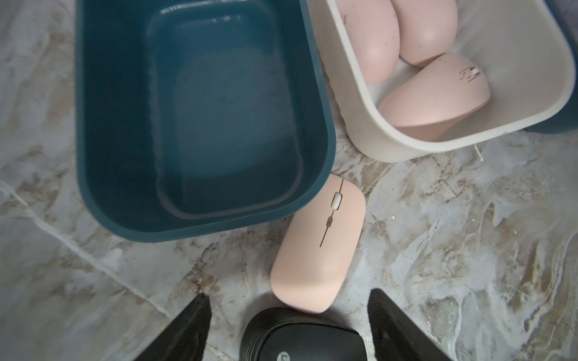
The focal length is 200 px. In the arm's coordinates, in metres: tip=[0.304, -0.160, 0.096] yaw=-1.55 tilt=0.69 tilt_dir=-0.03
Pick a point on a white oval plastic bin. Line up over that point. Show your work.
White oval plastic bin: pixel (510, 38)
Spot straight below the gripper: (282, 276)
Offset right in the image ≈ 0.189 m
Offset up in the image ≈ 0.177 m
Image right, in the arm's axes = (cos(yaw), sin(yaw)) = (cos(-1.55), sin(-1.55)) = (0.021, -1.000)
Image up, in the arm's axes = (-sin(yaw), cos(yaw)) = (1.000, 0.021)
Move = offset right * image right + offset up * image up = 0.189 * (0.021, -1.000) + 0.177 * (1.000, 0.021) = (0.181, -0.185) m
Target = tip + move = (0.304, -0.160) + (0.181, -0.185) = (0.485, -0.345) m
Distance to move = sqrt(0.181^2 + (-0.185)^2) = 0.259 m
Lined up before the move (within 0.02 m)? 0.259 >= 0.02, so no
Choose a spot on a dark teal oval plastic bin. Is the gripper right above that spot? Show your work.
Dark teal oval plastic bin: pixel (205, 131)
Spot straight below the gripper: (282, 276)
Offset right in the image ≈ -0.072 m
Offset up in the image ≈ 0.122 m
Image right, in the arm's axes = (cos(yaw), sin(yaw)) = (cos(-1.55), sin(-1.55)) = (0.021, -1.000)
Image up, in the arm's axes = (-sin(yaw), cos(yaw)) = (1.000, 0.021)
Move = offset right * image right + offset up * image up = -0.072 * (0.021, -1.000) + 0.122 * (1.000, 0.021) = (0.120, 0.075) m
Target = tip + move = (0.304, -0.160) + (0.120, 0.075) = (0.424, -0.085) m
Distance to move = sqrt(0.120^2 + 0.075^2) = 0.142 m
Lined up (within 0.02 m)? 0.142 >= 0.02, so no
